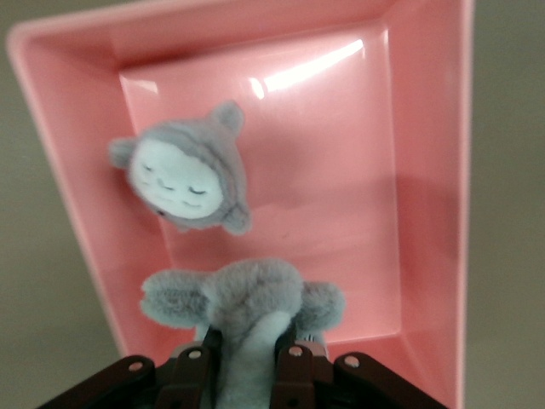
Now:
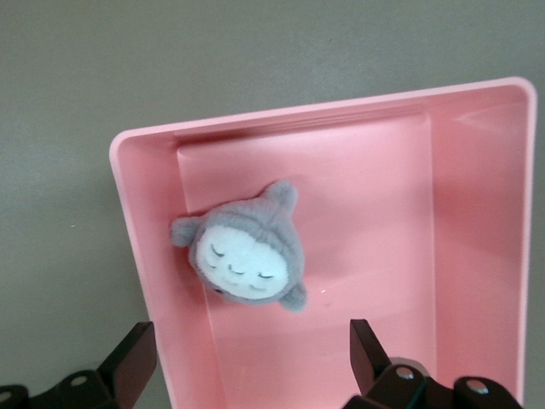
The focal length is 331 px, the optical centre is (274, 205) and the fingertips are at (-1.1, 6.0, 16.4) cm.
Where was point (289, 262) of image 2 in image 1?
[220, 176]
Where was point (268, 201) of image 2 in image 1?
[206, 118]
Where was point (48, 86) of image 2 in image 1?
out of view
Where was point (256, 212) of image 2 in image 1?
[188, 126]
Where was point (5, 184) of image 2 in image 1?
out of view
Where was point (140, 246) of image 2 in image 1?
[62, 162]
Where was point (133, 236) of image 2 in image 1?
[53, 150]
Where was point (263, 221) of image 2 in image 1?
[195, 136]
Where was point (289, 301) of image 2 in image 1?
[230, 221]
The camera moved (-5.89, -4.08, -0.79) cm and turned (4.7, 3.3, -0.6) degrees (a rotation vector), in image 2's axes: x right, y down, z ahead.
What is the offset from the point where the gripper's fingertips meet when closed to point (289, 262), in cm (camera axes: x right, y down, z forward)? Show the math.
Same point in image 1: (220, 176)
Lens distortion: small
With the camera's turn undone = (220, 176) rotated by (-4.7, -3.3, 0.6) degrees = (201, 202)
Parallax in x = 201 - 289 = -88 px
Pixels from centre = 201 - 274 = -73 px
Depth = (focal length · move right - pixels from centre · move ahead) / parallax = (331 · (-5.89) - (-73) · (-0.79)) / (-88) = (-1949.59 - 57.67) / (-88) = -2007.26 / (-88) = 22.8 cm
Right of the camera = (x - centre x) · depth / focal length = (289 - 274) · 22.8 / 331 = 1.0 cm
Down from the camera = (y - centre y) · depth / focal length = (262 - 205) · 22.8 / 331 = 3.9 cm
Offset = (right, down, depth) - fingertips = (1.0, 3.9, 22.8) - (-1.1, 6.0, 16.4) = (2.1, -2.1, 6.4) cm
Between the fingers? no
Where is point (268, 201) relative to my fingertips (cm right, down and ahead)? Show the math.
Same point in image 1: (206, 118)
Lens distortion: small
With the camera's turn undone = (206, 118) rotated by (-4.7, -3.3, 0.6) degrees = (188, 145)
Parallax in x = 188 - 268 = -80 px
Pixels from centre = 188 - 274 = -86 px
Depth = (focal length · move right - pixels from centre · move ahead) / parallax = (331 · (-5.89) - (-86) · (-0.79)) / (-80) = (-1949.59 - 67.94) / (-80) = -2017.53 / (-80) = 25.2 cm
Right of the camera = (x - centre x) · depth / focal length = (268 - 274) · 25.2 / 331 = -0.5 cm
Down from the camera = (y - centre y) · depth / focal length = (201 - 205) · 25.2 / 331 = -0.3 cm
Offset = (right, down, depth) - fingertips = (-0.5, -0.3, 25.2) - (-1.1, 6.0, 16.4) = (0.6, -6.3, 8.8) cm
Between the fingers? no
